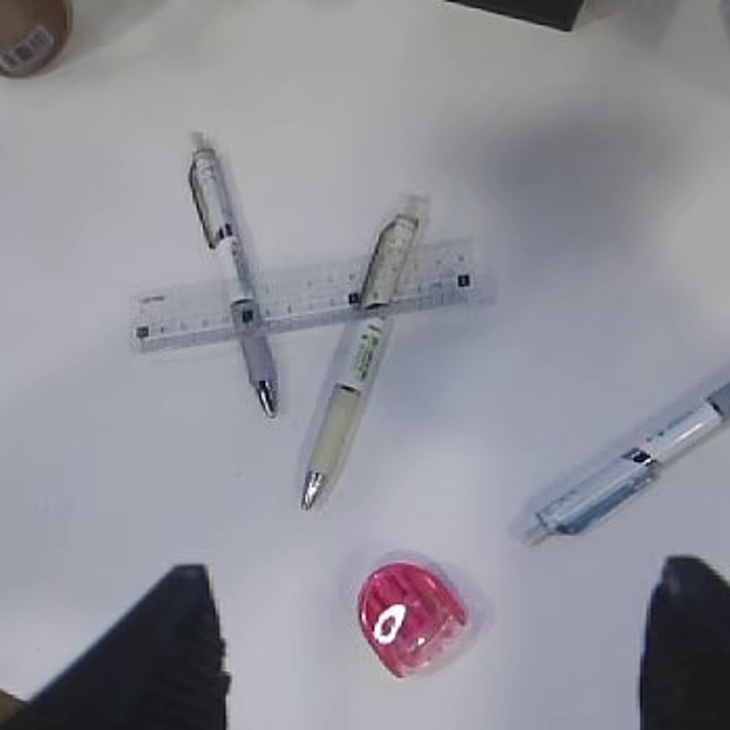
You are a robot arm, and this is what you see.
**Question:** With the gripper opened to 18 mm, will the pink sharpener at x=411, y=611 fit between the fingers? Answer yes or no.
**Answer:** no

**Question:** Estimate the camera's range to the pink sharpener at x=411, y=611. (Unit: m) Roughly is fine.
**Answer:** approx. 0.41 m

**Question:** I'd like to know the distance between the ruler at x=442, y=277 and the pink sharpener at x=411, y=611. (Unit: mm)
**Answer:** approx. 146 mm

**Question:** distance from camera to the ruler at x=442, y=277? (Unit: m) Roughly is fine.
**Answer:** approx. 0.46 m

